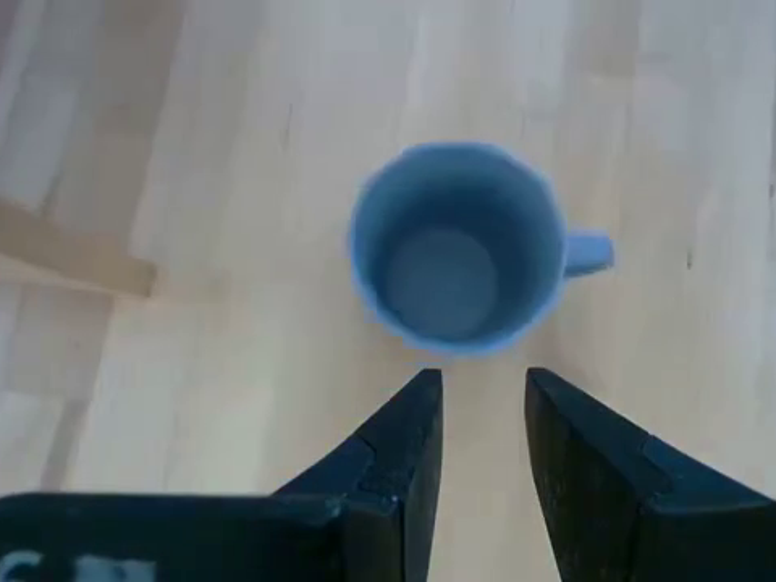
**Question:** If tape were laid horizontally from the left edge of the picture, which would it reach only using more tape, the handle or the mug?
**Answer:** the handle

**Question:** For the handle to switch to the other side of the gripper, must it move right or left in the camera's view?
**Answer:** left

